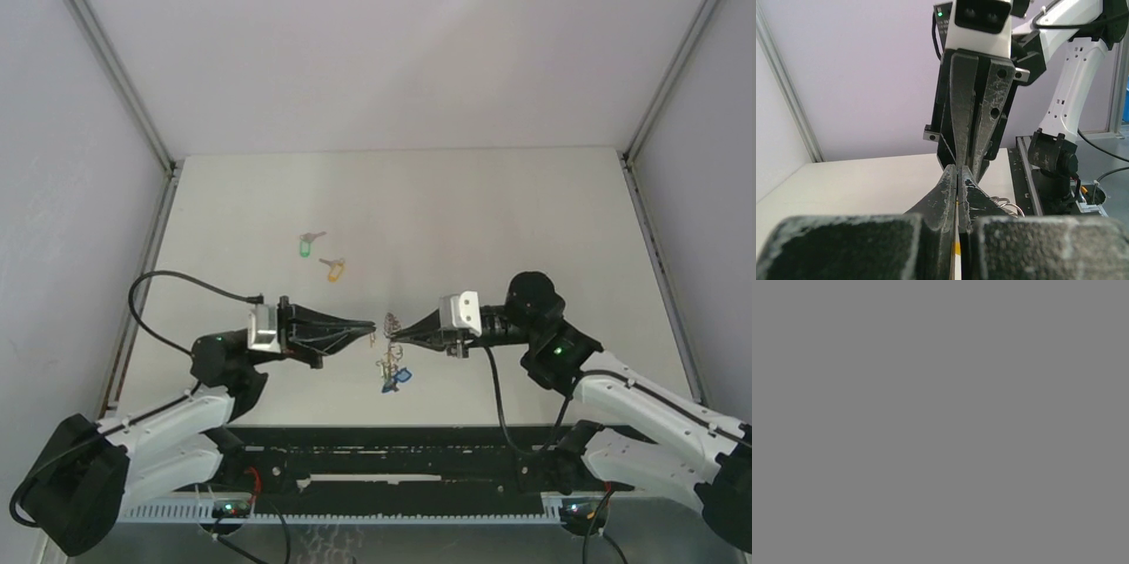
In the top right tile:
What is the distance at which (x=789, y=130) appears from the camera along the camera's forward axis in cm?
87.1

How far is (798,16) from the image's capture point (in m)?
0.77

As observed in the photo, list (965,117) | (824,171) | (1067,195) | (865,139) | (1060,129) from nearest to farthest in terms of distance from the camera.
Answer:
(965,117) → (1060,129) → (1067,195) → (824,171) → (865,139)

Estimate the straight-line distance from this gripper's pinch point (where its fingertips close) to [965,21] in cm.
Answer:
12.1

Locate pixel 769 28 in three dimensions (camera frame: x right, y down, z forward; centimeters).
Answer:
(-52.3, -33.8, 79.8)

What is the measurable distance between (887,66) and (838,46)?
0.513 ft

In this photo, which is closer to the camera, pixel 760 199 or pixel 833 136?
pixel 760 199

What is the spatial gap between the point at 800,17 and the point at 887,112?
37.0 cm

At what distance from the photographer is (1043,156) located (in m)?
0.47

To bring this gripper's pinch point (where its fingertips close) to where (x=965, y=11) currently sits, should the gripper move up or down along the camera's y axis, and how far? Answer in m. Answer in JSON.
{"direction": "up", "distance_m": 0.115}

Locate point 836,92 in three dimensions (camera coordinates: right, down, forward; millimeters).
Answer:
(-347, -156, 855)

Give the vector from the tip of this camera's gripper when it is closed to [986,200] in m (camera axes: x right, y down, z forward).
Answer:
(0.007, 0.004, -0.057)

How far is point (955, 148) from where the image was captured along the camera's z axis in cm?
21.9

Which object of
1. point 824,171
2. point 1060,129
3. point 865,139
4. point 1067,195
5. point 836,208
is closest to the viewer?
point 1060,129

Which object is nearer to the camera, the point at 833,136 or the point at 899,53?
the point at 899,53

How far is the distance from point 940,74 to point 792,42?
2.581 feet

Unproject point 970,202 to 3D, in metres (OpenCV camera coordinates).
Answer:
(0.010, 0.022, 0.089)

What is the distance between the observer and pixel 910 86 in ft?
2.66

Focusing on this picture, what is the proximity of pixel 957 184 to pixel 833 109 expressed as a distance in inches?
34.08

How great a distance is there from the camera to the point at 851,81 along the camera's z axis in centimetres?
83.3

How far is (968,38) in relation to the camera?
0.20 meters

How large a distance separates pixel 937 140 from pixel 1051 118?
0.30 m

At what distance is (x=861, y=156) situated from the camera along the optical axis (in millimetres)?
947

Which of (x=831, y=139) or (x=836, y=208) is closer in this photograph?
(x=836, y=208)

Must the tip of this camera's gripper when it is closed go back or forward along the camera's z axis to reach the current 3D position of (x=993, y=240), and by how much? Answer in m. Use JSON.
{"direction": "back", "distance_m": 0.118}

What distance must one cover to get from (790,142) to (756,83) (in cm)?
20.3

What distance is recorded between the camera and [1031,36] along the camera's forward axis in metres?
0.33
